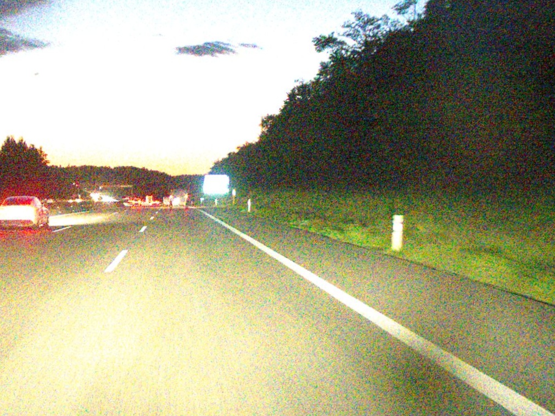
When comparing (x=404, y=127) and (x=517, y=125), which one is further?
(x=404, y=127)

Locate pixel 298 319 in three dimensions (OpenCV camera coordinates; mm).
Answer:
(254, 1311, 11052)

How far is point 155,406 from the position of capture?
21.0 feet

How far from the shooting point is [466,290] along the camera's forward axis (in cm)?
1515

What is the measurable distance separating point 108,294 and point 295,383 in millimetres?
6726

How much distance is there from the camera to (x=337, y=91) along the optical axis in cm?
7651

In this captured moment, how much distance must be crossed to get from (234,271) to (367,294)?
4.21 metres

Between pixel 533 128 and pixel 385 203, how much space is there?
44.4 feet

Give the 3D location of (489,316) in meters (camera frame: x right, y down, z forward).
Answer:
(2.75, 1.34, 11.88)

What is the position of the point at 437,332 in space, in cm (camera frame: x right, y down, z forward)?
(181, 136, 1036)

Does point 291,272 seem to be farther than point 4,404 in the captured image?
Yes

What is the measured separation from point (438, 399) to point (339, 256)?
1540 cm

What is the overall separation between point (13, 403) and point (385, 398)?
9.23 ft

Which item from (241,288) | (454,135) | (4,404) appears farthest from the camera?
(454,135)

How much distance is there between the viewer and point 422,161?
48739 millimetres

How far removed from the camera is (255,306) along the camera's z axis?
12.2 metres

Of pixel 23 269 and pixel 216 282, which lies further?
pixel 23 269

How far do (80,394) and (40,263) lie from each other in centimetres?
1287

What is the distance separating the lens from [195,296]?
1314cm

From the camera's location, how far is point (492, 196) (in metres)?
31.7

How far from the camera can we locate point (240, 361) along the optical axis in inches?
323

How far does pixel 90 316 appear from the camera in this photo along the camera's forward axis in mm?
10791

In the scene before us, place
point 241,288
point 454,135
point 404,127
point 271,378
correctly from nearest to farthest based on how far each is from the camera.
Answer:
1. point 271,378
2. point 241,288
3. point 454,135
4. point 404,127
